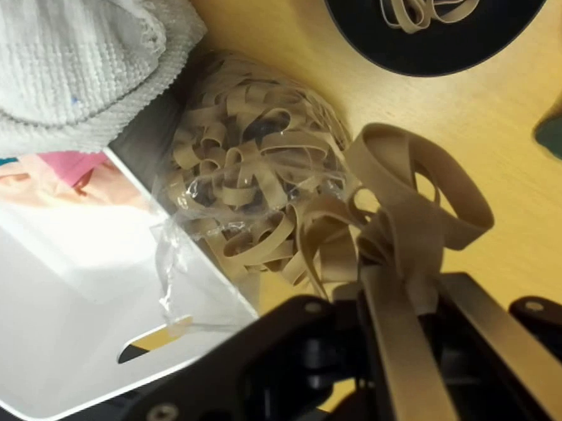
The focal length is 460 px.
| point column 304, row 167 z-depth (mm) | 299 |
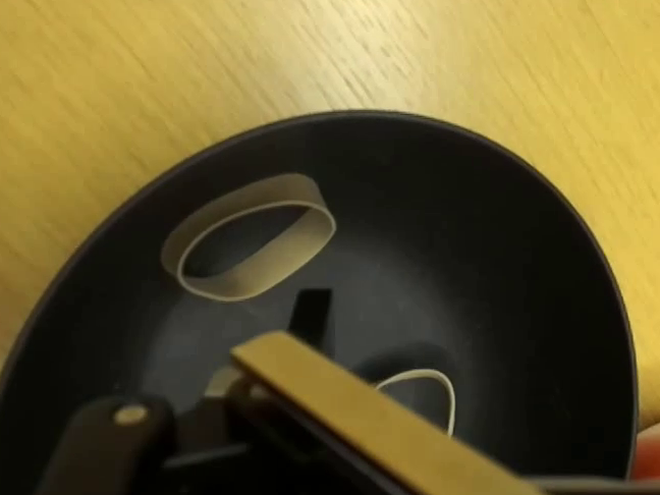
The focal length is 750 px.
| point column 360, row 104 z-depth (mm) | 245 |
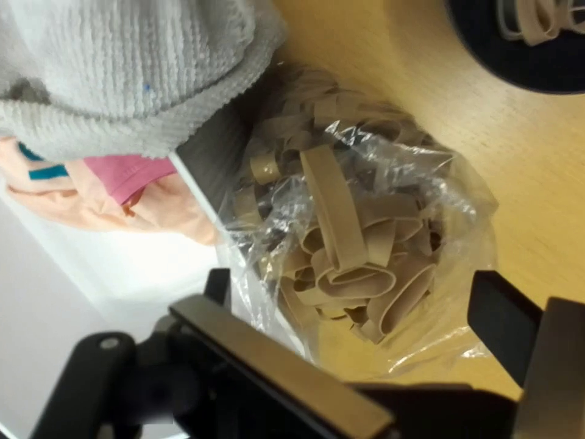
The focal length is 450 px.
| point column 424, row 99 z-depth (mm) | 371 |
